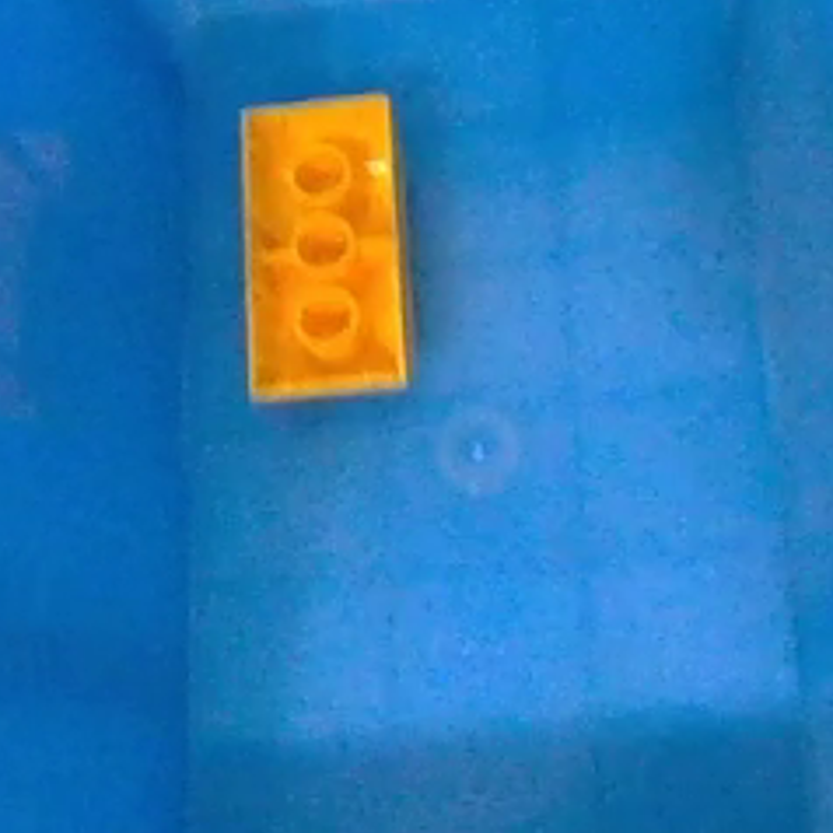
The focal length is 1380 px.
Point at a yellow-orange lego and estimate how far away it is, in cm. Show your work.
Location: (327, 281)
Edges: (247, 251), (401, 245)
Size in pixels = √((401 − 247)² + (251 − 245)²) = 154 px
True size ≈ 3.2 cm
Distance from the camera = focal length × true size / size in pixels = 1380 × 3.2 / 154 = 28.7 cm
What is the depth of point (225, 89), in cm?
31.9
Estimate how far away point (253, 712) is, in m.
0.28
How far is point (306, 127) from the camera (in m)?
0.29
